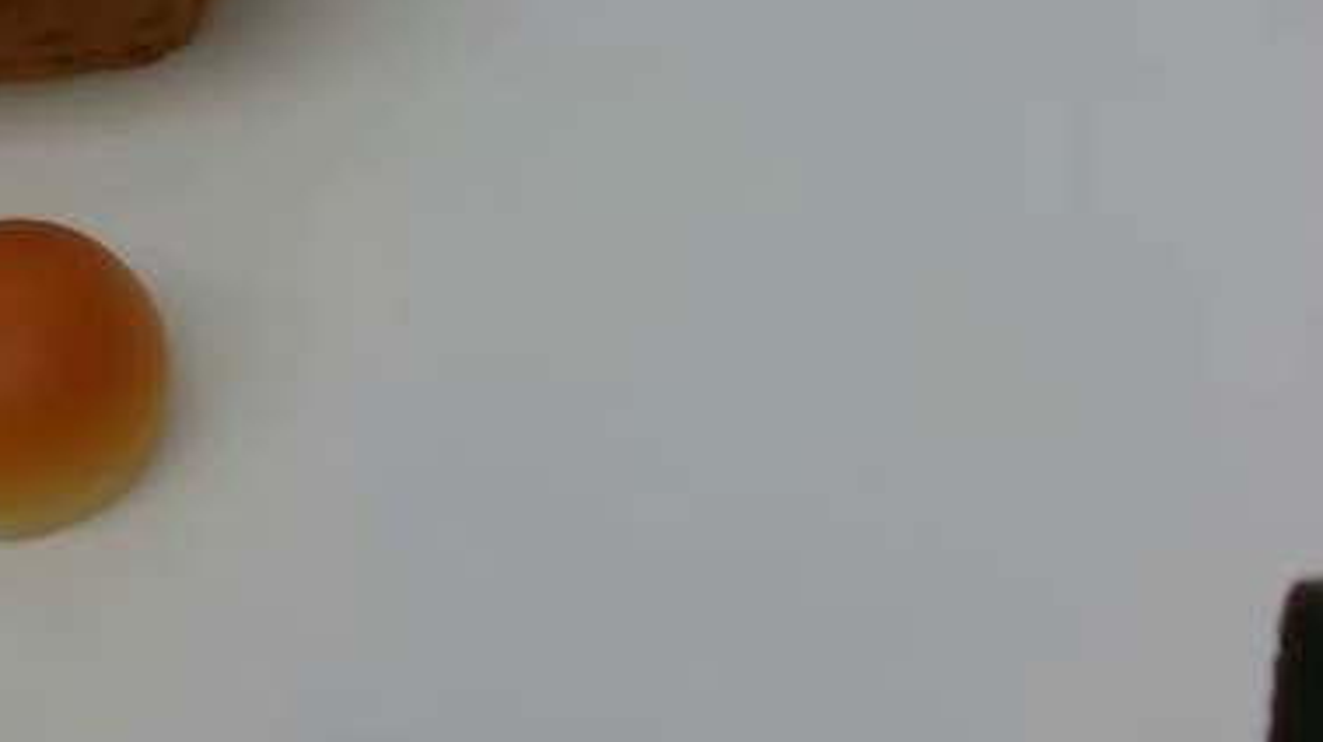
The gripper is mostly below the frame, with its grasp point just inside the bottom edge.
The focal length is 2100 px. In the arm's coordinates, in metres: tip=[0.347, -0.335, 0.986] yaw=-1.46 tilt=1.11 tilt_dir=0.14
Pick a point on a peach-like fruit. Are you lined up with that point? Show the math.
Peach-like fruit: pixel (8, 379)
Spot straight below the gripper: below the picture
Error right in the picture ≈ -0.107 m
Error up in the picture ≈ 0.191 m
Picture right, in the arm's axes = (cos(yaw), sin(yaw)) = (cos(-1.46), sin(-1.46)) = (0.111, -0.994)
Picture up, in the arm's axes = (-sin(yaw), cos(yaw)) = (0.994, 0.111)
Move = error right · picture right + error up · picture up = -0.107 · (0.111, -0.994) + 0.191 · (0.994, 0.111) = (0.178, 0.128) m
Target = tip + move = (0.347, -0.335) + (0.178, 0.128) = (0.525, -0.207) m
Distance to move = √(0.178² + 0.128²) = 0.219 m
Lined up (within 0.02 m)? 0.219 ≥ 0.02, so no
